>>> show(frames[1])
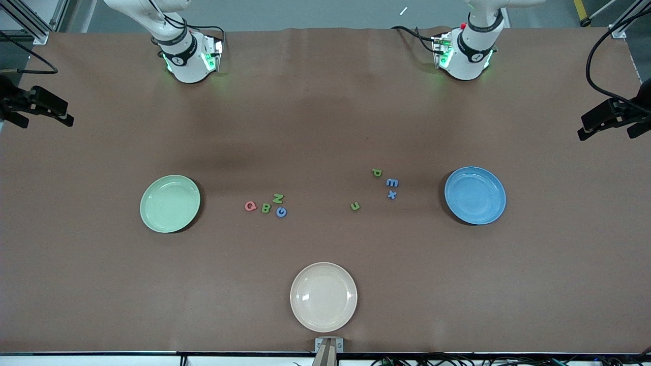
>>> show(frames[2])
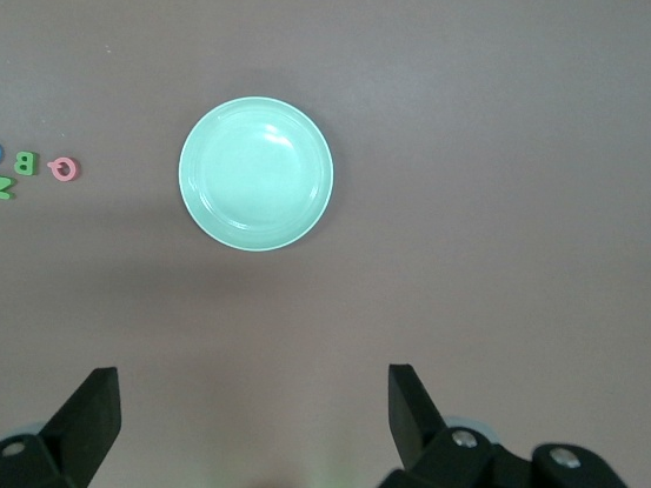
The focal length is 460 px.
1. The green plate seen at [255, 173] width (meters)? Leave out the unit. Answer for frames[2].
0.199
